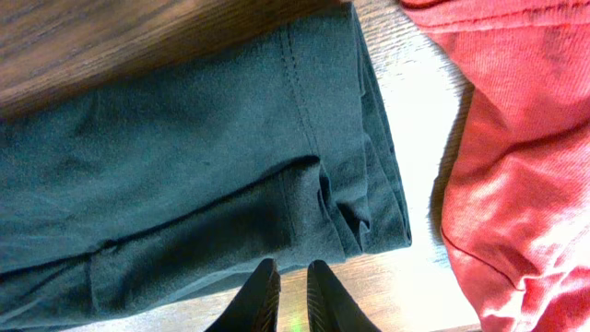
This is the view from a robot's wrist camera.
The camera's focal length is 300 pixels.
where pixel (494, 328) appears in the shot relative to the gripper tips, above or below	below
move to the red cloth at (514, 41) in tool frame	right: 71 millimetres; up: 68 millimetres; forward: 31 millimetres
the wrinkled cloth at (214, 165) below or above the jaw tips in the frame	above
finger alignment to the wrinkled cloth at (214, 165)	left: 39 millimetres; up: 10 millimetres
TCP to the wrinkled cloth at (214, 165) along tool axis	62 millimetres
